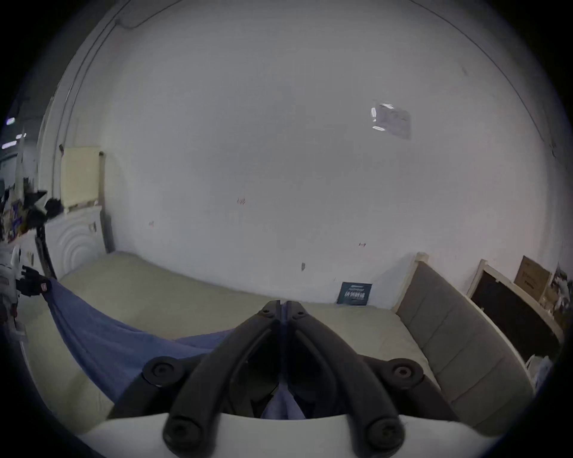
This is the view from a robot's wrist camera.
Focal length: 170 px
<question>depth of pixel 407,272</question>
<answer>about 75.6 cm</answer>
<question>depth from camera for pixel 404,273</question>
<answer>about 76.3 cm</answer>
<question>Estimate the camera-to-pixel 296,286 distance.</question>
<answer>about 84.4 cm</answer>
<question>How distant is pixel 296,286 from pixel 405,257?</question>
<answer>about 59.8 cm</answer>
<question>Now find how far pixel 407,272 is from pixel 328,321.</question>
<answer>about 50.9 cm</answer>
